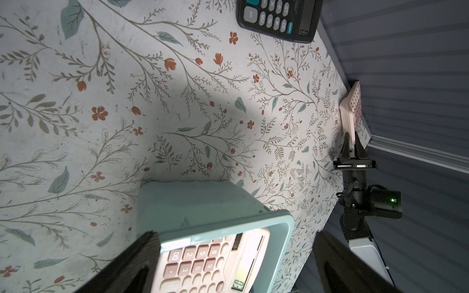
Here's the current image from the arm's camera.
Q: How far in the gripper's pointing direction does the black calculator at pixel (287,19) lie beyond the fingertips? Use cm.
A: 27.3 centimeters
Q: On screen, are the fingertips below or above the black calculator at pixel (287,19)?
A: below
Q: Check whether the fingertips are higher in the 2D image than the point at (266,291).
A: yes
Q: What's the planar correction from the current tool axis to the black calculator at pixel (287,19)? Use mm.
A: right by 90 millimeters; up by 141 millimeters
